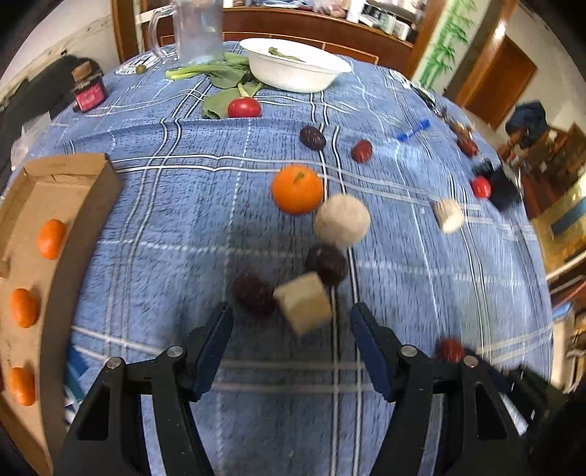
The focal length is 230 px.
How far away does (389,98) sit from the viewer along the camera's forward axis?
29.0cm

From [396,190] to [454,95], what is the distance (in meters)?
0.91

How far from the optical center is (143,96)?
218 mm

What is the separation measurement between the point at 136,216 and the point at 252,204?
0.302 ft

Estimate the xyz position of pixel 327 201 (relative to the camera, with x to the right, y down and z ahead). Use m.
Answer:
(0.022, -0.028, 0.139)

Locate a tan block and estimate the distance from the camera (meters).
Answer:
[304, 302], 0.109 meters

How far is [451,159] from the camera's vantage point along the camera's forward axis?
240 mm

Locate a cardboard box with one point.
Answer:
[69,176]

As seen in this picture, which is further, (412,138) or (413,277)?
(412,138)

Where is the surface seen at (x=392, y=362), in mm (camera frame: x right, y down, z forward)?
(37, 43, 69)

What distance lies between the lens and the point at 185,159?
169 millimetres

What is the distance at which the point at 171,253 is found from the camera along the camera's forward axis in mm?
134

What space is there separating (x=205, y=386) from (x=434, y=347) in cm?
15.3

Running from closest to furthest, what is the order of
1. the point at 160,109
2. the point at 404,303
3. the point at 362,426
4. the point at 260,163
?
the point at 362,426 → the point at 404,303 → the point at 260,163 → the point at 160,109

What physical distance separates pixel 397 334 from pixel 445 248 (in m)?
0.10

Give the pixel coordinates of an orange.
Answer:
(298, 189)

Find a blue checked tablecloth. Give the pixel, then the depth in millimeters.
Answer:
[146,226], 139 millimeters

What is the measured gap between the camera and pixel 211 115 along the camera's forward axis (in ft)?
0.62

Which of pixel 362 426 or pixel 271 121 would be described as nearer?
pixel 362 426

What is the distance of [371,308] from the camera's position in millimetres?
139

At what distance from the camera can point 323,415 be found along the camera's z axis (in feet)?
0.35
